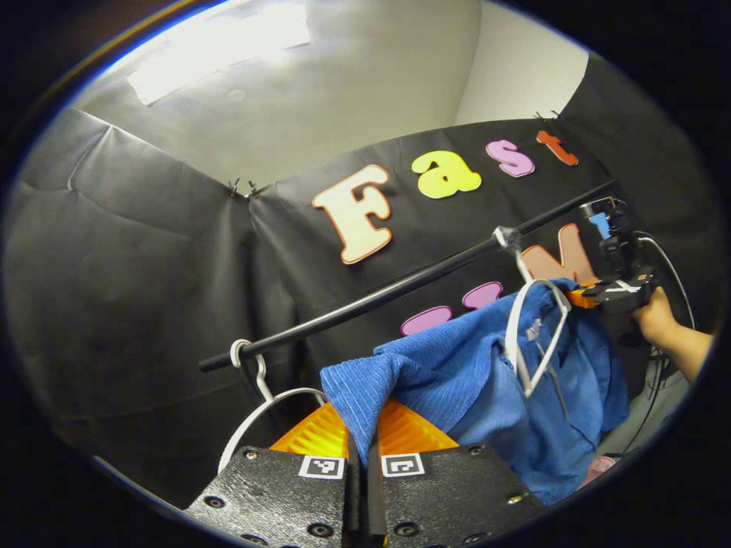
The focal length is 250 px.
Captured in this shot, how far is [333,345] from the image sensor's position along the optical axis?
672 millimetres

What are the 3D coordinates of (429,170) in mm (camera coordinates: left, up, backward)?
(-220, 401, -739)

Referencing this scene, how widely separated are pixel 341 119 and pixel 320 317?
177.8 centimetres

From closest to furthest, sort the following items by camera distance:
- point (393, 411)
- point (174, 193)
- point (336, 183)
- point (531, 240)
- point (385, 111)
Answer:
point (393, 411) < point (174, 193) < point (531, 240) < point (336, 183) < point (385, 111)

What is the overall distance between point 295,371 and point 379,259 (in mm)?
428

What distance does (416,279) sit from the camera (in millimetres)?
246

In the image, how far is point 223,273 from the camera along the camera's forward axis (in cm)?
53.3

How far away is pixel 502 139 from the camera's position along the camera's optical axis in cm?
75.3

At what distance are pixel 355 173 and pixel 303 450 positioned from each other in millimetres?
839

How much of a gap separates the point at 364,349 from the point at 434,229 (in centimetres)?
45.0

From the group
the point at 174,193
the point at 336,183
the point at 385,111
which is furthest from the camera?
the point at 385,111

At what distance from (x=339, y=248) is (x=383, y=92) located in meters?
1.520

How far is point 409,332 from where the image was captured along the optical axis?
0.659 m

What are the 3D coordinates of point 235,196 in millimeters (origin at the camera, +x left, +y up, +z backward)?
(464, 316, -745)

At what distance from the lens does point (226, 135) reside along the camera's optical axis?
1161 mm

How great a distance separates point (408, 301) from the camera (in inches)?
26.50

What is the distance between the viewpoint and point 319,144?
62.24 inches

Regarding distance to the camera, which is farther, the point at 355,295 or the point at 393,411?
the point at 355,295

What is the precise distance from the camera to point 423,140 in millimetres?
771

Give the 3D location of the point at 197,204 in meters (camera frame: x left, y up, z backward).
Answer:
(0.475, 0.227, -0.546)

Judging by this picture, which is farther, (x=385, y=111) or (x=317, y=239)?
(x=385, y=111)

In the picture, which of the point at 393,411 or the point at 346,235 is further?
the point at 346,235

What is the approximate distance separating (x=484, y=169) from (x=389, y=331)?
0.710m
